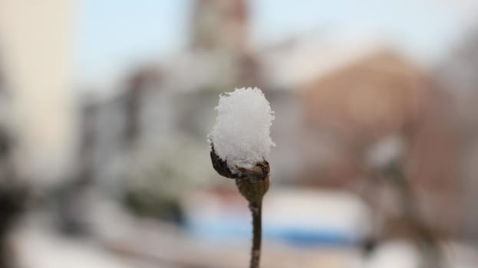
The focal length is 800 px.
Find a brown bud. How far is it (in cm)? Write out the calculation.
Position in the image: (245, 177)
Edges: (211, 158), (267, 189)
Size in pixels = √((267 - 211)² + (189 - 158)²) = 64 px
Real size ≈ 1.1 cm
Depth = focal length × real size / size in pixels = 800 × 1.1 / 64 = 13.8 cm
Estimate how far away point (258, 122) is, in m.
0.130
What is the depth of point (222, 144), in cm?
13.0
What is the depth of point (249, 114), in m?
0.129
